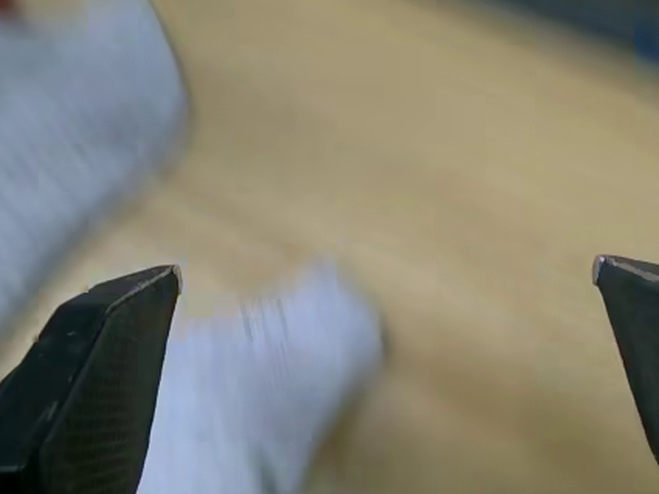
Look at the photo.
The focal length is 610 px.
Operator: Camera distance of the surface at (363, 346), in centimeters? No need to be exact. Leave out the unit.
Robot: 18
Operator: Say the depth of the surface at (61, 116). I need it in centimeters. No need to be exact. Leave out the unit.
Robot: 21
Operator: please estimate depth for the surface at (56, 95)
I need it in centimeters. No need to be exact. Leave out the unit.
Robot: 21
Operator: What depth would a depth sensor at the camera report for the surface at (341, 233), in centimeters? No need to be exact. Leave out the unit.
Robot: 20
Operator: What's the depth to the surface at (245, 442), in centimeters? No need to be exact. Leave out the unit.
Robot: 17
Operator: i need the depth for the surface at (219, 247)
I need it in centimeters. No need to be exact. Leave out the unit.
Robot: 20
